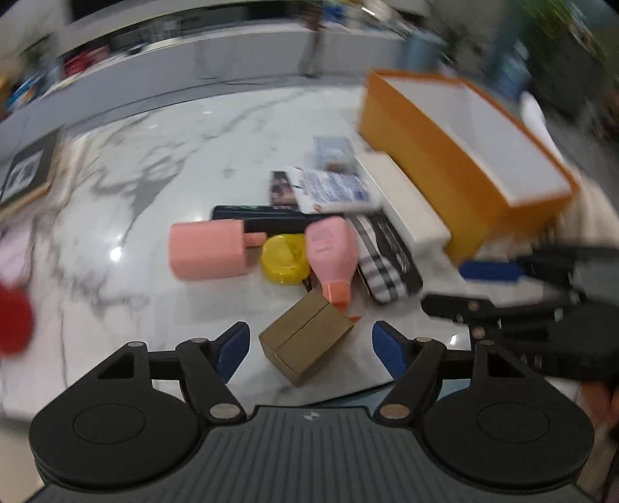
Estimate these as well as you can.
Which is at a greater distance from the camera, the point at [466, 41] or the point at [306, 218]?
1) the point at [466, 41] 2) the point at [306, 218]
1
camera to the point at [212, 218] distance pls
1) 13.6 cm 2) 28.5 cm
2
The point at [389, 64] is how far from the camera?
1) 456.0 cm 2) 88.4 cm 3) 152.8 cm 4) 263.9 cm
3
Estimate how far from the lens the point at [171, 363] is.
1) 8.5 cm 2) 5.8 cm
1
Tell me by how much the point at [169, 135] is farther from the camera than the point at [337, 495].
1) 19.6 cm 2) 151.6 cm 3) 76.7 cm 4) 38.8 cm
4
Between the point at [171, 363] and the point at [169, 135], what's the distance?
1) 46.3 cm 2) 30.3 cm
1
